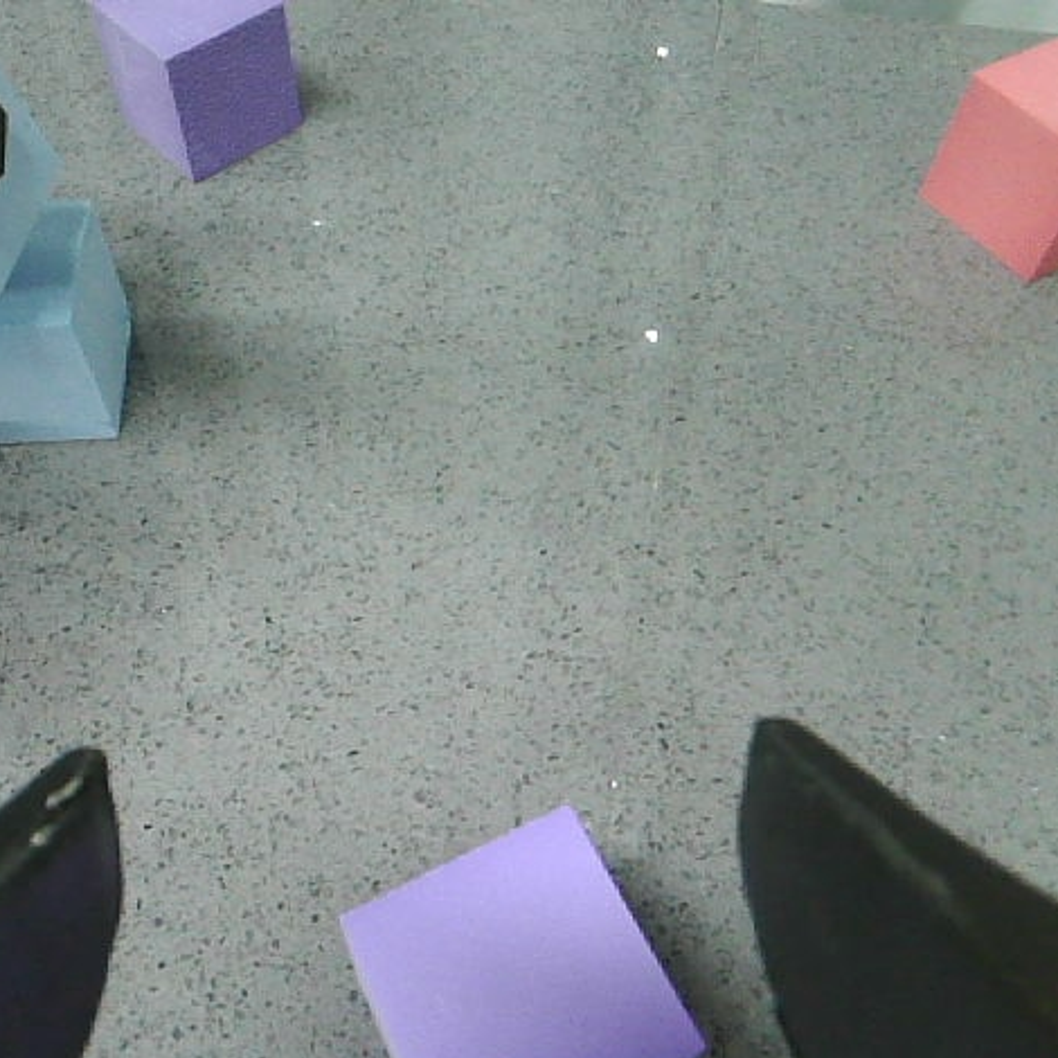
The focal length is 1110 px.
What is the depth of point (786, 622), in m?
0.362
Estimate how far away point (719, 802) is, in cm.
32.9
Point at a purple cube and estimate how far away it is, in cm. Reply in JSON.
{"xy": [203, 68], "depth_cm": 45.1}
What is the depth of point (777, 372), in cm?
42.2
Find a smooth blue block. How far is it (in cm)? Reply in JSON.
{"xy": [28, 365], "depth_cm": 37.3}
